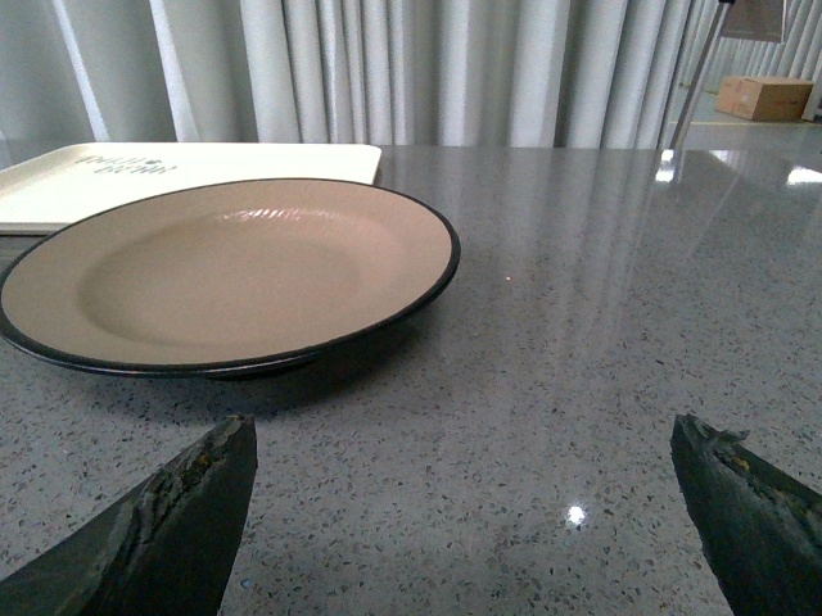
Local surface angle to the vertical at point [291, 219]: 54 deg
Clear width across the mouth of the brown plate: 20 cm
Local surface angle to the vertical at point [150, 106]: 1 deg
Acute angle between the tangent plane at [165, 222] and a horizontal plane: 37 deg
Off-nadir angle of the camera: 60 deg
